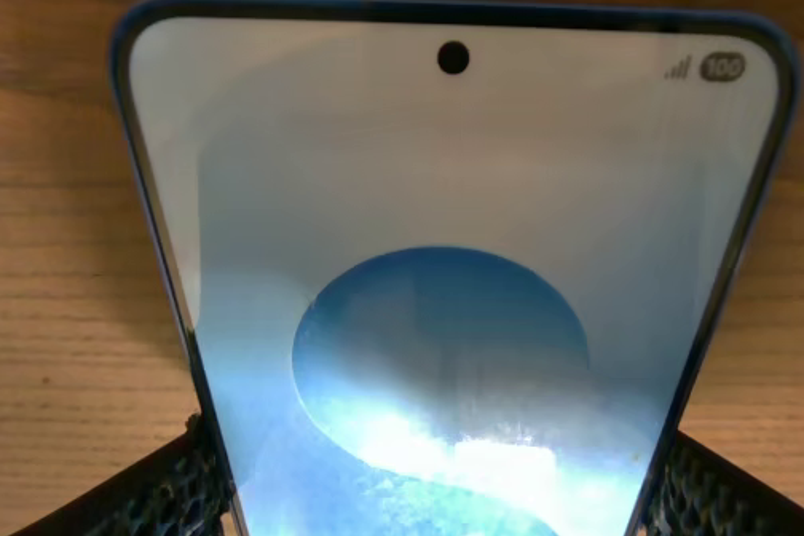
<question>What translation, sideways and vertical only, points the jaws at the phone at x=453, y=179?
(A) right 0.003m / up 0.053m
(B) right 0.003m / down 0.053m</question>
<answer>A</answer>
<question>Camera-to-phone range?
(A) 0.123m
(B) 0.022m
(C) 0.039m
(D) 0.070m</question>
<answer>D</answer>
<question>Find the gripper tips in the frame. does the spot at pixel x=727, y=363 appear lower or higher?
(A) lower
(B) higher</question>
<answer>B</answer>
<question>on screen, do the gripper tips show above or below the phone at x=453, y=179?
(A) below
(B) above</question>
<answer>A</answer>
